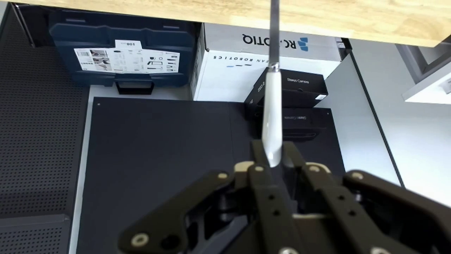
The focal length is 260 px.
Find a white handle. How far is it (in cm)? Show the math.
Pixel: (271, 132)
Opposite edges: (271, 71), (272, 167)
Apparent size = √((272 − 271)² + (167 − 71)²) = 96 px
Physical size ≈ 5.9 cm
Distance from the camera = focal length × physical size ÷ apparent size = 260 × 5.9 ÷ 96 = 16.0 cm
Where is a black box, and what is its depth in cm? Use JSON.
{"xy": [304, 89], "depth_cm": 77.9}
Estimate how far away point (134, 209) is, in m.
0.73
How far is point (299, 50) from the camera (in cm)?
75.5
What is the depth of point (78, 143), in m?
0.81
